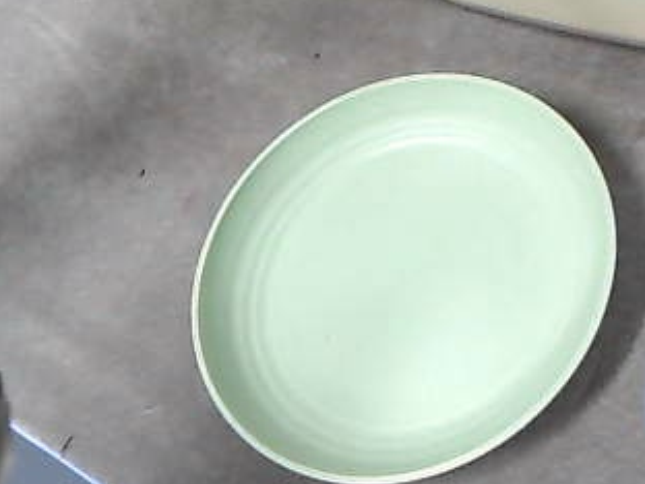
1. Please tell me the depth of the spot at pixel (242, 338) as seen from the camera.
around 0.443 meters
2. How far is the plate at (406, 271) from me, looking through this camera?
around 0.429 meters
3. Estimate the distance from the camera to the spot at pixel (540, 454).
around 0.373 meters
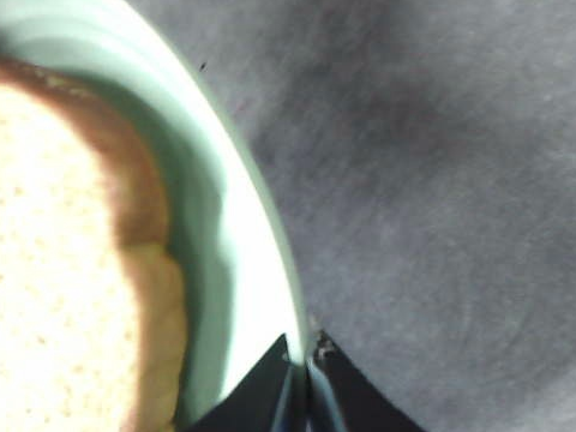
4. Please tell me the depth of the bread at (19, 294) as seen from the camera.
around 0.165 meters
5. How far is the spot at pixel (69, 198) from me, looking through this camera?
around 0.149 meters
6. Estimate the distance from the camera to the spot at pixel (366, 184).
around 0.271 meters
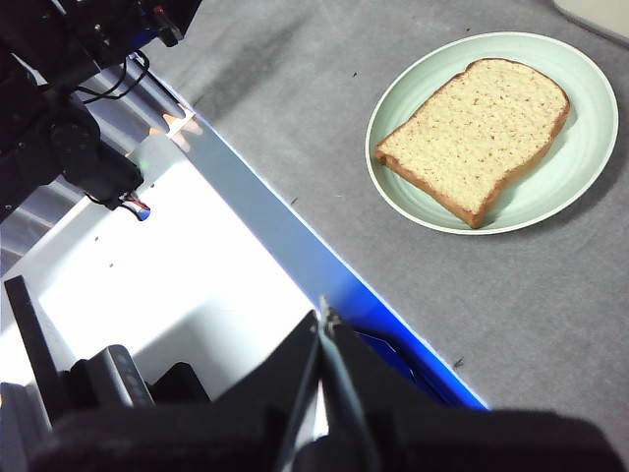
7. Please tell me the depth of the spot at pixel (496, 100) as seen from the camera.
around 0.380 meters
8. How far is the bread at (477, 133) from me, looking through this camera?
around 0.374 meters
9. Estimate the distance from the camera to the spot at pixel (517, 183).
around 0.363 meters
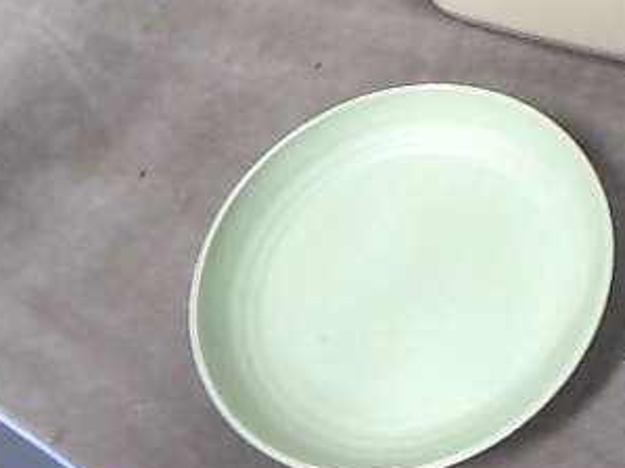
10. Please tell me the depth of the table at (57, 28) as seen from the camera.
around 0.661 meters
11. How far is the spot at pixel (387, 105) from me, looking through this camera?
around 0.475 meters
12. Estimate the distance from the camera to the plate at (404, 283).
around 0.441 meters
